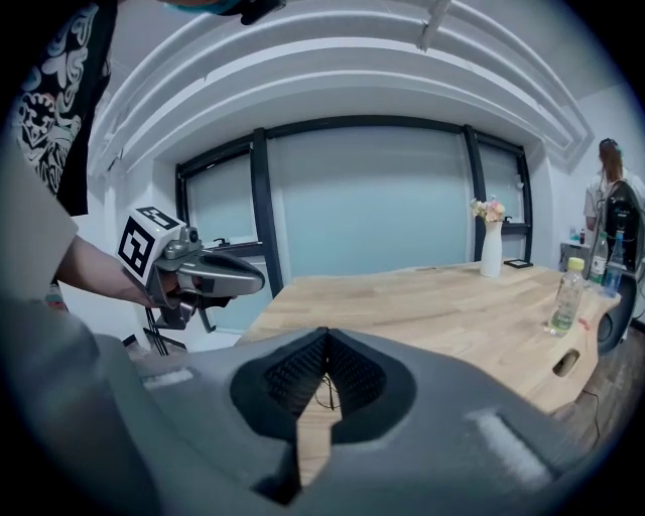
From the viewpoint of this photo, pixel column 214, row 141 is 886 mm away.
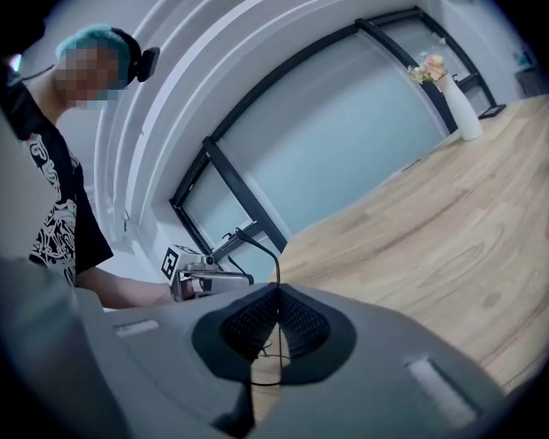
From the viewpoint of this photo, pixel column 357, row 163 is 809 mm away.
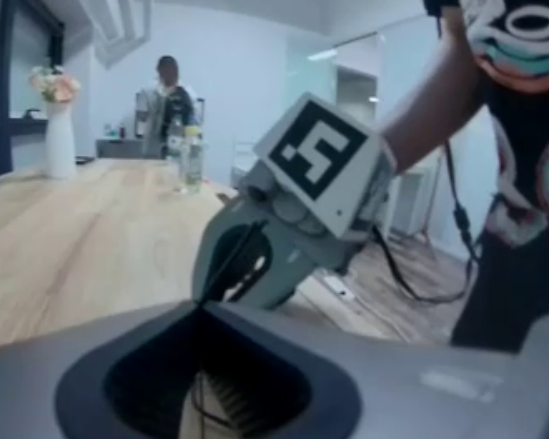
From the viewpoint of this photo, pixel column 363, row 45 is 3201 mm away.
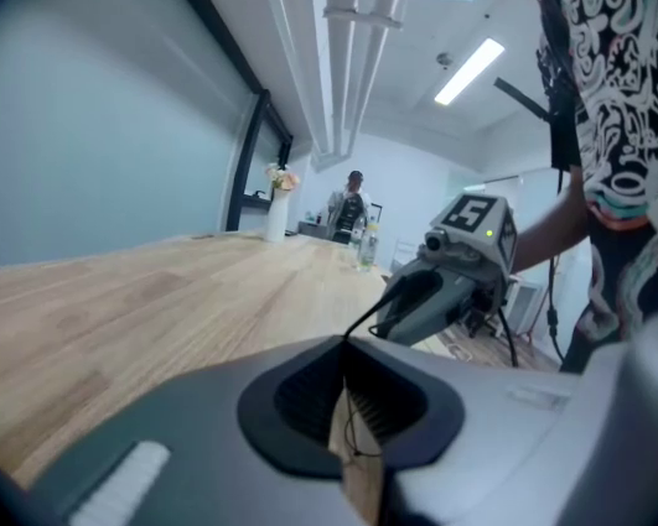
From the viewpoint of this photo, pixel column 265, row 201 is 1986 mm away.
